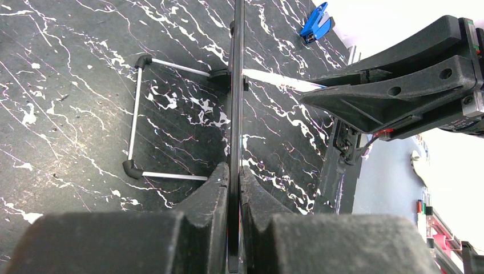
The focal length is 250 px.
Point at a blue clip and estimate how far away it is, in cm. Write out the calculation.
Pixel: (319, 24)
Opposite edges: (310, 15), (326, 32)
Apparent size = √((326 − 310)² + (32 − 15)²) = 23 px
Actual size ≈ 5.9 cm
Depth = focal length × actual size ÷ apparent size = 250 × 5.9 ÷ 23 = 64.1 cm
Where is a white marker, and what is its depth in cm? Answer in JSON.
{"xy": [281, 81], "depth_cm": 23.3}
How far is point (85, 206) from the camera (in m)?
0.245
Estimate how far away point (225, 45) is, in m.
0.418
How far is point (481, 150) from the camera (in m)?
0.803
